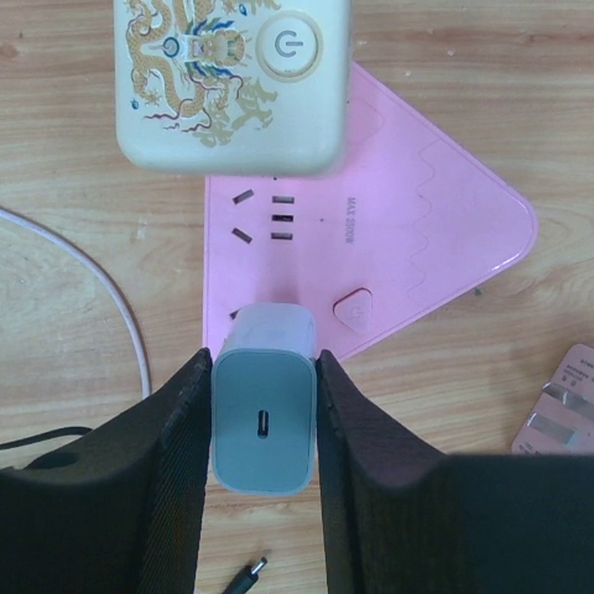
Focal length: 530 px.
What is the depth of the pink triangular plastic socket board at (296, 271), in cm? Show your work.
Real size: about 11.4 cm
Opposite edges: (204, 343), (458, 146)
Size in the image = sqrt((458 - 204)^2 + (343 - 146)^2) = 321 px
Depth = focal length * real size / size in the image = 530 * 11.4 / 321 = 18.8 cm
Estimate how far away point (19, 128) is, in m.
0.206
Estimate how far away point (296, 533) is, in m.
0.251
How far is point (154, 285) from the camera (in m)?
0.222
